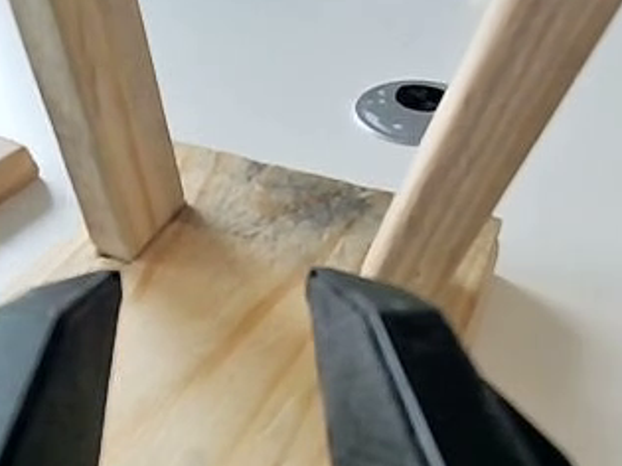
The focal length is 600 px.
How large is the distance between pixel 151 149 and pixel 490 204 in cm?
10.4

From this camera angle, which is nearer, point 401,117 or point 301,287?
point 301,287

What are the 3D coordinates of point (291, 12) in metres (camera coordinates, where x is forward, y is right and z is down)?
(0.420, -0.015, -0.149)

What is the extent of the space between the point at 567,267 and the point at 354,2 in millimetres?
268

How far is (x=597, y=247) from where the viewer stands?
24.0 centimetres

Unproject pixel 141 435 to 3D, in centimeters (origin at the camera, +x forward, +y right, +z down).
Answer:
(14.2, -4.2, 5.0)

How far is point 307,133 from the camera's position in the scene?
0.30 meters

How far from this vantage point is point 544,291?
0.728 feet

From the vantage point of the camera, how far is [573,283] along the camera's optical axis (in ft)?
0.74

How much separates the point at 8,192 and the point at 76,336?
20.5cm

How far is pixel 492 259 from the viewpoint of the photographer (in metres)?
0.20

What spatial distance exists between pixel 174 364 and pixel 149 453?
2.7 cm

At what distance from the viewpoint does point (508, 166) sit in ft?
0.45

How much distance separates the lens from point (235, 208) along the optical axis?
0.699 feet

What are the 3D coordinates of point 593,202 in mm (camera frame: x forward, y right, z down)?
(262, 108, -11)

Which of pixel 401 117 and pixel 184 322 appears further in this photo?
pixel 401 117

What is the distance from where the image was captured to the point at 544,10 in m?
0.12

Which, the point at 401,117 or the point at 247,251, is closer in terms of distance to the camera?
the point at 247,251

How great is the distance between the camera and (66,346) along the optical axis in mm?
70

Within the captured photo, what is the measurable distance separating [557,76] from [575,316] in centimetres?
11.2

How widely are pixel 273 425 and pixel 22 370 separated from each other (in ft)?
0.31
